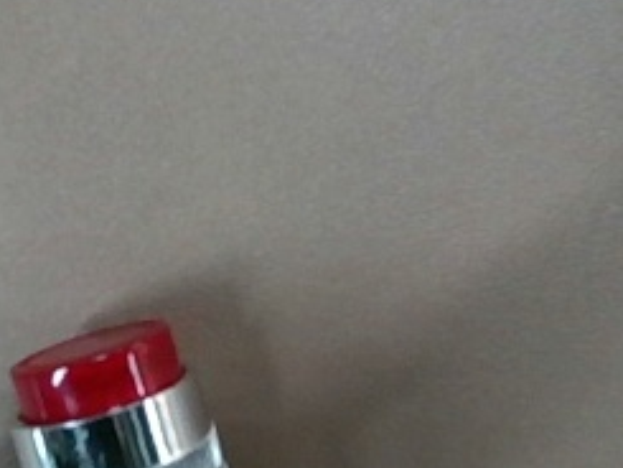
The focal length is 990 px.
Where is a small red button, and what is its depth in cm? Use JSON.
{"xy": [97, 372], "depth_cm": 12.7}
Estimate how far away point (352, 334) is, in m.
0.147
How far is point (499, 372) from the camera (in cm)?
14.6
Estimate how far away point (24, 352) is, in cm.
15.0
